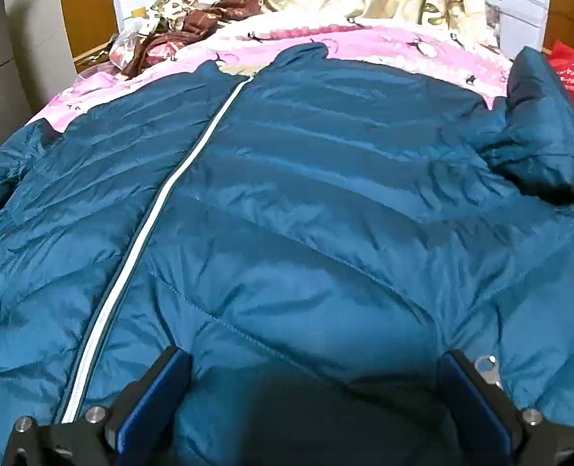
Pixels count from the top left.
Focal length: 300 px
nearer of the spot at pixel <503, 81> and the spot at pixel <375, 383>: The spot at pixel <375, 383>
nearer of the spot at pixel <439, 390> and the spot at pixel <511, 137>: The spot at pixel <439, 390>
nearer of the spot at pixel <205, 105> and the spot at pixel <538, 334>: The spot at pixel <538, 334>
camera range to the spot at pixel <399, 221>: 139 mm
